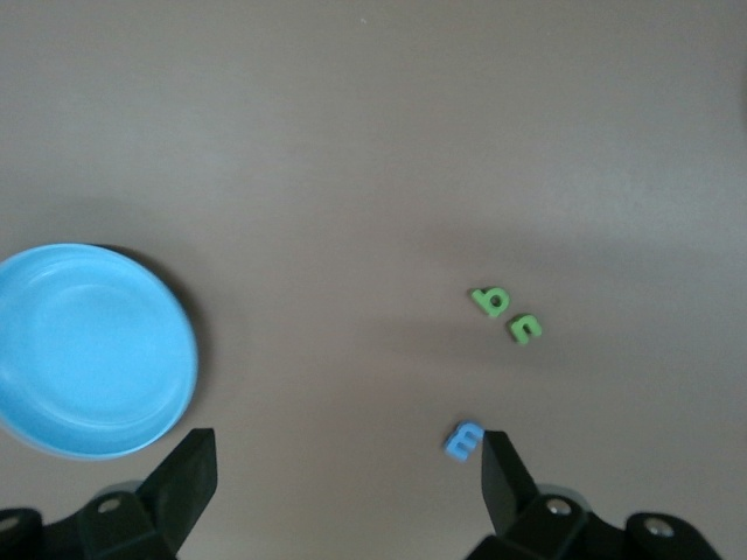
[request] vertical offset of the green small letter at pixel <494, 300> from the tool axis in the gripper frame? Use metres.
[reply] 0.026 metres up
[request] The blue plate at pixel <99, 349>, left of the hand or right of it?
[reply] left
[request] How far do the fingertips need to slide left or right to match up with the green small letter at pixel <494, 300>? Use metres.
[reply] 0.118 metres right
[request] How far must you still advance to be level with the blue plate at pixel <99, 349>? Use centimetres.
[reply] 24.8 centimetres
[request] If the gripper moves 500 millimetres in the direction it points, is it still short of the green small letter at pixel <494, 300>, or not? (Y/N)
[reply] N
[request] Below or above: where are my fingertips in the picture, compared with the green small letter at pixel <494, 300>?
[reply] below
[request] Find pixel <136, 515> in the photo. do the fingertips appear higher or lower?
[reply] higher
